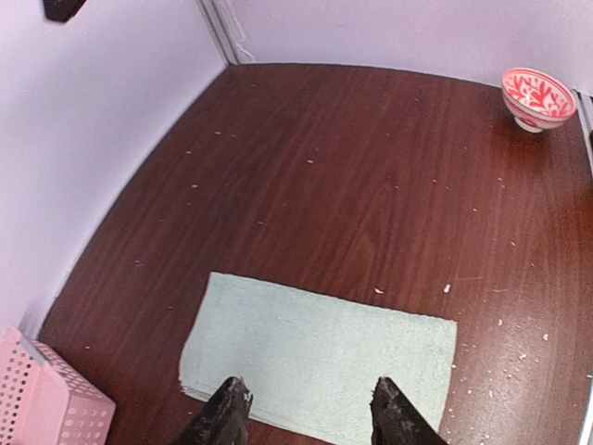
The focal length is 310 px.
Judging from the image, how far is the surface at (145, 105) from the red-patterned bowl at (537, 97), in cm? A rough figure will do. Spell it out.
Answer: sixty-seven centimetres
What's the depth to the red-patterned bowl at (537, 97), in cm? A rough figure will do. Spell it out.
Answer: thirty-four centimetres
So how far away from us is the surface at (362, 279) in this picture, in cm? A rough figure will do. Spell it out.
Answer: thirty-one centimetres
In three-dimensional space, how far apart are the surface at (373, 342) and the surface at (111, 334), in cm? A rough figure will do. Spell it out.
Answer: thirty-three centimetres
